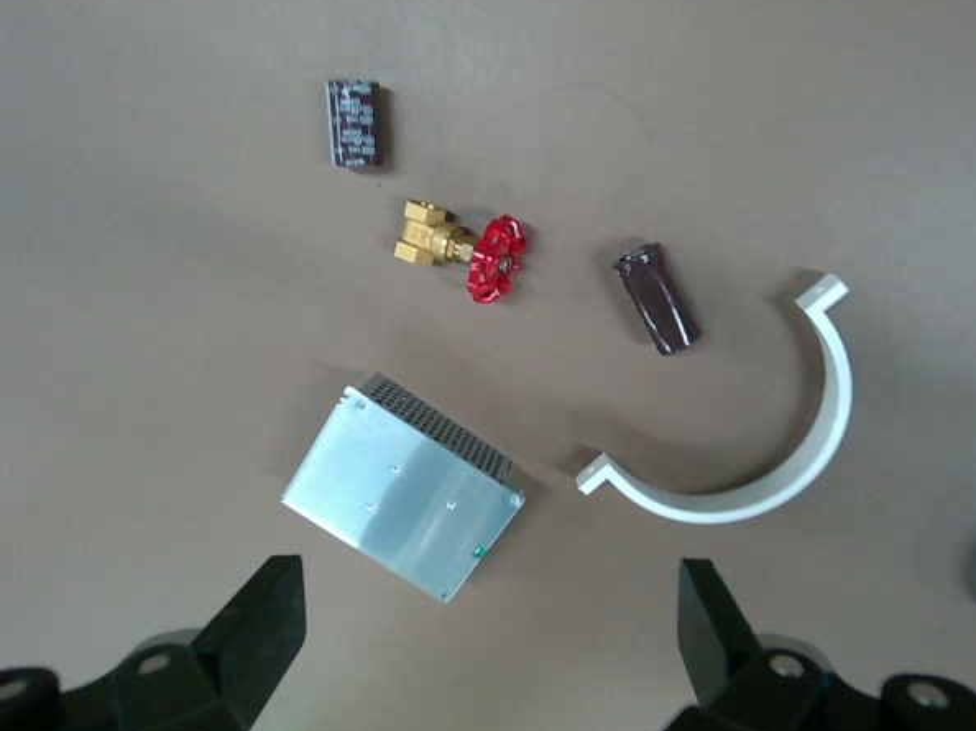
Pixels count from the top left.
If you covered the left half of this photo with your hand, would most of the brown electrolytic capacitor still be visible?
Yes.

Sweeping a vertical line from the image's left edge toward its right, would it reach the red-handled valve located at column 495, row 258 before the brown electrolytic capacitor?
Yes.

